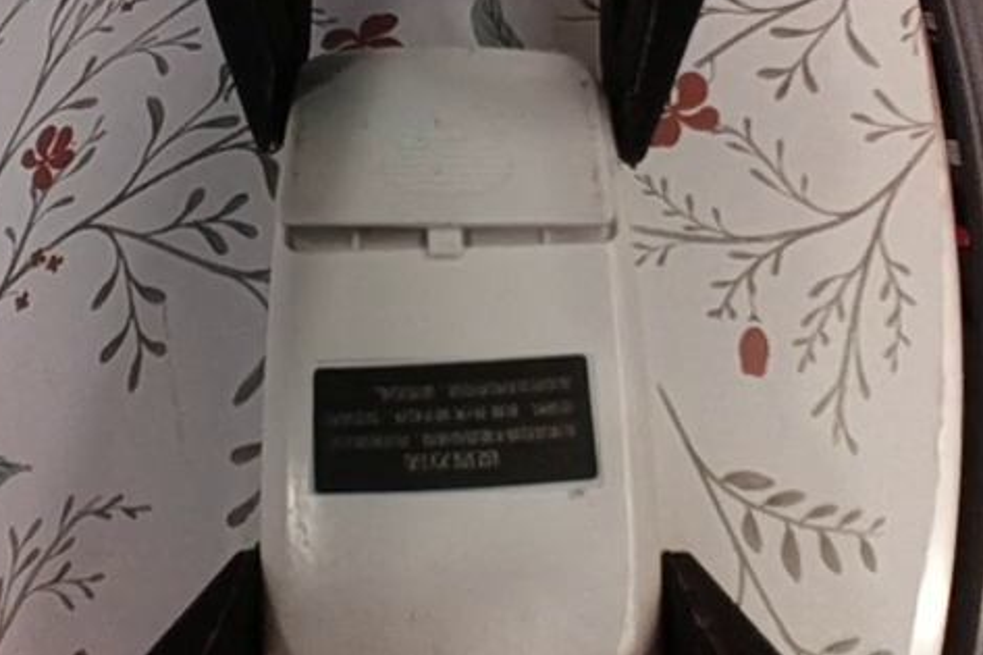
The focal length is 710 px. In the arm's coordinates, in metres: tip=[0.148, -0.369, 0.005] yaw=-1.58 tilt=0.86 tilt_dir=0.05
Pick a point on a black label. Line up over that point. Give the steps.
Black label: at (418, 427)
Where the gripper would land: (464, 588)
Gap right in the image: about -0.005 m
Gap up in the image: about 0.022 m
Image right, in the arm's axes = (cos(yaw), sin(yaw)) = (cos(-1.58), sin(-1.58)) = (-0.009, -1.000)
Image up, in the arm's axes = (-sin(yaw), cos(yaw)) = (1.000, -0.009)
Move = gap right * image right + gap up * image up = -0.005 * (-0.009, -1.000) + 0.022 * (1.000, -0.009) = (0.022, 0.005) m
New position = tip + move = (0.148, -0.369) + (0.022, 0.005) = (0.170, -0.364) m
Length of the move = sqrt(0.022^2 + 0.005^2) = 0.023 m
Already lined up (within 0.02 m)? 0.023 >= 0.02, so no
